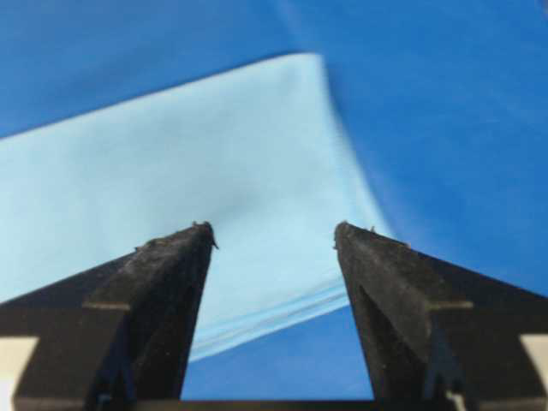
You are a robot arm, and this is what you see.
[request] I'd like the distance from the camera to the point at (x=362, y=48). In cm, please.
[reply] 34.5
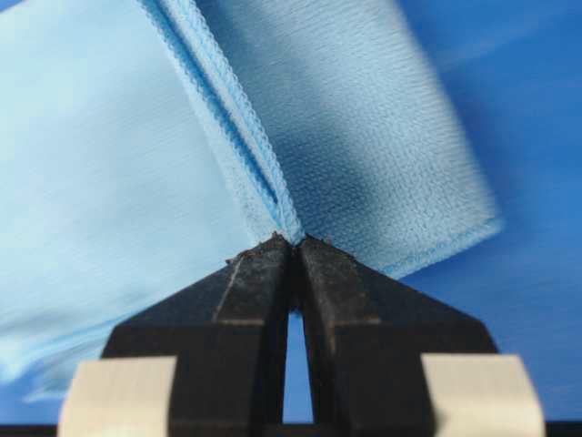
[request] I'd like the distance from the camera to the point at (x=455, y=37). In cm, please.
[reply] 19.4
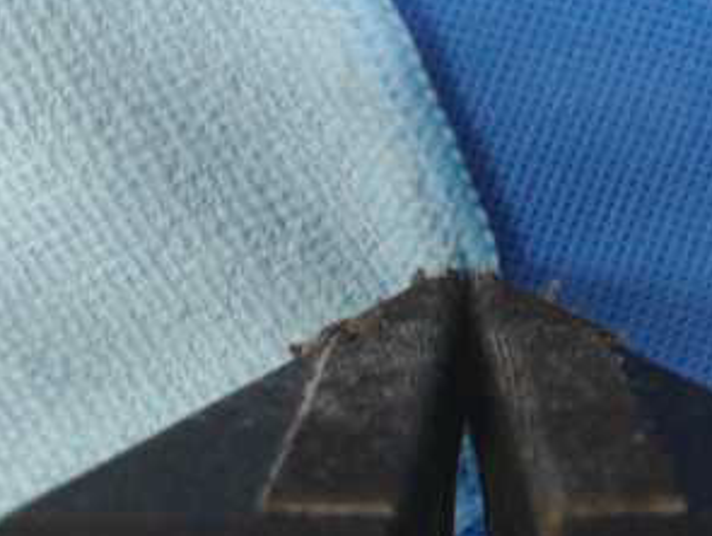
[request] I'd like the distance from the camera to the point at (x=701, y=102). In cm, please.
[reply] 14.9
